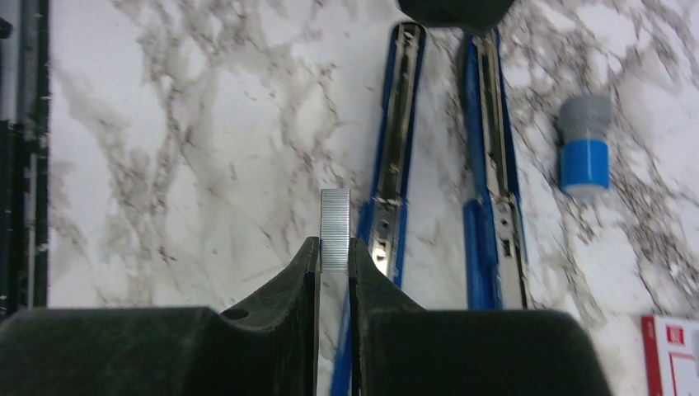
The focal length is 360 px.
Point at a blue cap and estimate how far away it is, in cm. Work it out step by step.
Position in the image: (586, 152)
Edges: (585, 139), (585, 199)
Size in pixels = 199 - 139 = 60 px
Real size: about 4.1 cm
Depth = focal length * real size / size in pixels = 360 * 4.1 / 60 = 24.6 cm
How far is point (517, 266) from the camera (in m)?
0.207
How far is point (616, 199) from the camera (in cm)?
24.8
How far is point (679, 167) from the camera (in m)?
0.256
